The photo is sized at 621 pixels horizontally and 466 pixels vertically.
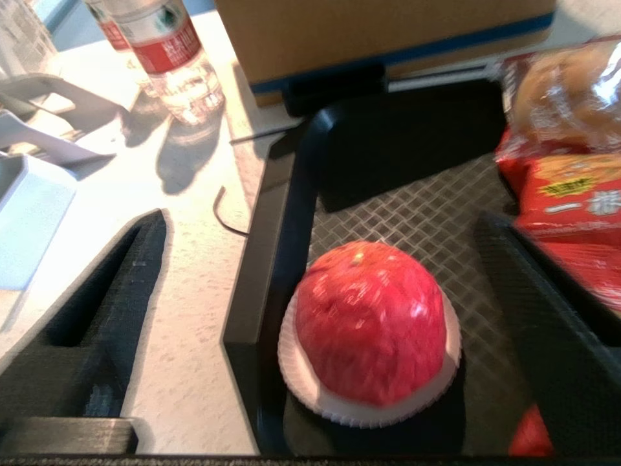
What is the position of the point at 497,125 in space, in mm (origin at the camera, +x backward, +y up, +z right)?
(-361, 91, 156)

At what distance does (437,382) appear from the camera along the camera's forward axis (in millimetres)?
231

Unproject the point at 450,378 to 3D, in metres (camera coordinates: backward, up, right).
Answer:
(-0.236, -0.080, 0.077)

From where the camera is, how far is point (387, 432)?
9.34 inches

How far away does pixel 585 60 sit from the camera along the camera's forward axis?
27.2 centimetres

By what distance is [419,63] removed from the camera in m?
0.420

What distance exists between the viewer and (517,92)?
0.293m

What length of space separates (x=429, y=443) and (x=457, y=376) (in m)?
0.042

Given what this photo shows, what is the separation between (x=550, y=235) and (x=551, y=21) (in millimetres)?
261

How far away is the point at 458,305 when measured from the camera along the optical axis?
278 mm

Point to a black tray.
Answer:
(286, 213)

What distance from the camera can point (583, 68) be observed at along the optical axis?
271 mm

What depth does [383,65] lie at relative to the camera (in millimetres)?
416

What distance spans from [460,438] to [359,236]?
153 millimetres

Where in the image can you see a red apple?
(370, 321)
